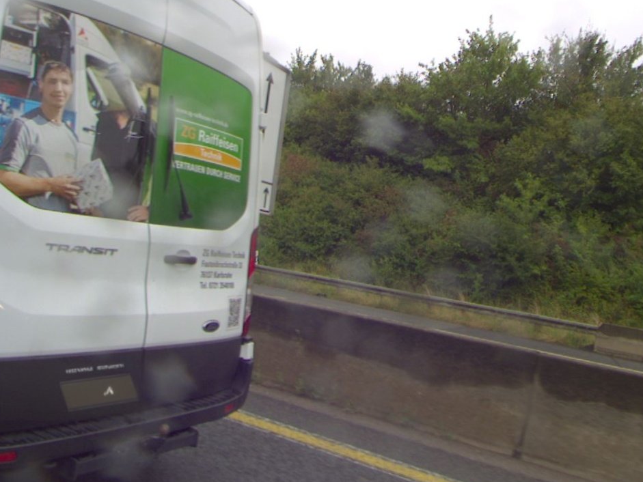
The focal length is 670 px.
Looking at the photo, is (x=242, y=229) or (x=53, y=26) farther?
(x=242, y=229)

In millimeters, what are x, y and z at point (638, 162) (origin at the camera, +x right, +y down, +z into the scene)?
(13879, -3303, 29217)

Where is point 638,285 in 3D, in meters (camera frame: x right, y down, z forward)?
(12.50, 1.67, 26.43)

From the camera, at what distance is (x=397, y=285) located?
28231 mm

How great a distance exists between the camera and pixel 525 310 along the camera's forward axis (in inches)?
1055

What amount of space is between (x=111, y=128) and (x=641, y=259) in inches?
1112

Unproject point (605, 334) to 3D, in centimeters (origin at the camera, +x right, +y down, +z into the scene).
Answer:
(888, 283, 2097)

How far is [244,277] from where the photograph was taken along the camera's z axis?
3.69 metres

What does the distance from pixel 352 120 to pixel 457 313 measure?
1775cm

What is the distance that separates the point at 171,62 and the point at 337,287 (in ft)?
80.1

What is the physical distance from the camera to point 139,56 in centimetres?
294

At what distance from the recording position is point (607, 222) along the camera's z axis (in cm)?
2953

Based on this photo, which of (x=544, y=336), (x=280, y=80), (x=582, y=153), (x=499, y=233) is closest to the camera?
(x=280, y=80)

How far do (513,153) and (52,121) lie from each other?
31.6m

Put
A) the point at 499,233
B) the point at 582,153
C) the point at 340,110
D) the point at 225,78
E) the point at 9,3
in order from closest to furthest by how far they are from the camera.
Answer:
the point at 9,3 → the point at 225,78 → the point at 499,233 → the point at 582,153 → the point at 340,110

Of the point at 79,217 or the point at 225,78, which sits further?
the point at 225,78

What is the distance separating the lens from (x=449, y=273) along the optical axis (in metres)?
28.5

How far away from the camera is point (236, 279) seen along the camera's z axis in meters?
3.60

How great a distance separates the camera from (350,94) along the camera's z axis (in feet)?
125

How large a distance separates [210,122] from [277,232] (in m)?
0.78

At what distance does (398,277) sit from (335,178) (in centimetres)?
742

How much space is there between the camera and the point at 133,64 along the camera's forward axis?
9.61 ft

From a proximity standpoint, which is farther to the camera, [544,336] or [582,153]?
[582,153]
